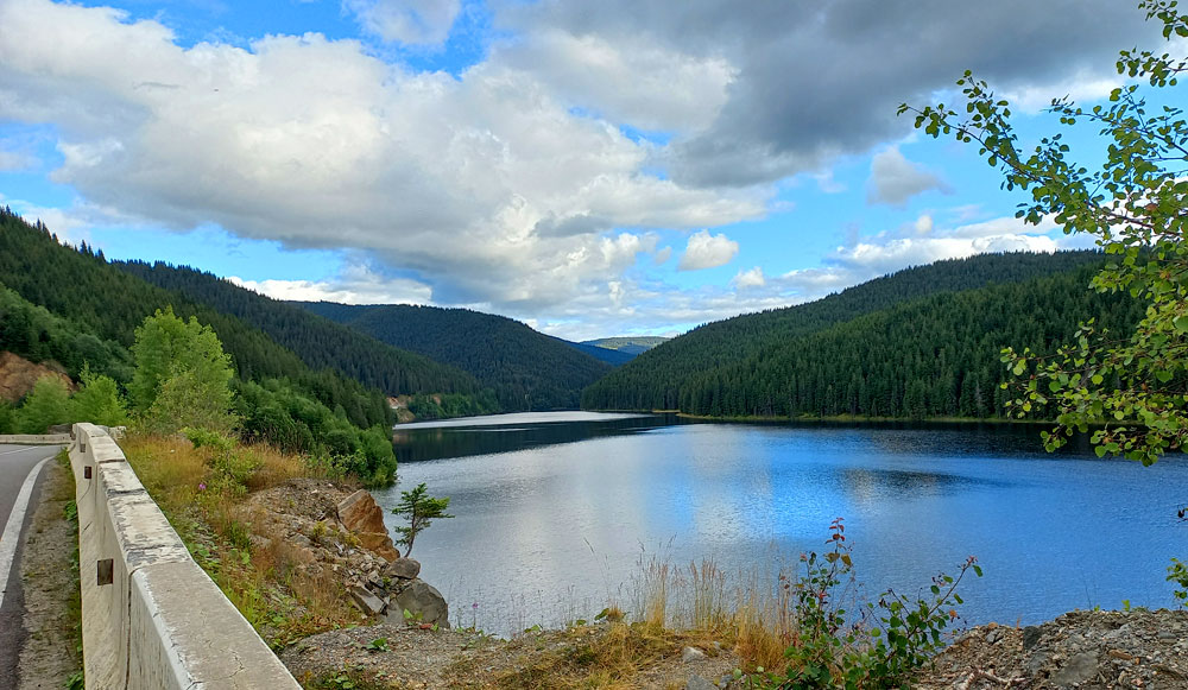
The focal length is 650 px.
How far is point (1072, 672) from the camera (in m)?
4.578
